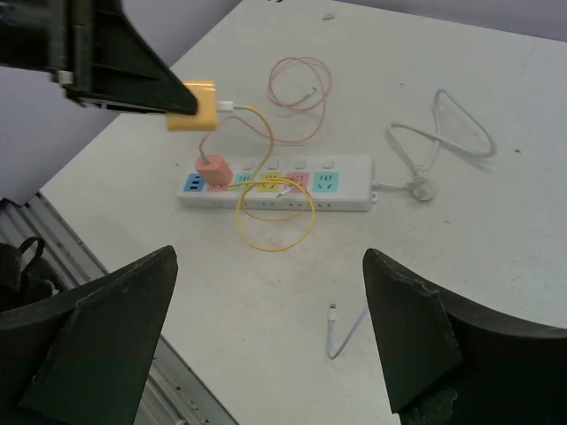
The side offset from the fingertips to the salmon-pink plug works out to 97 millimetres to the left.
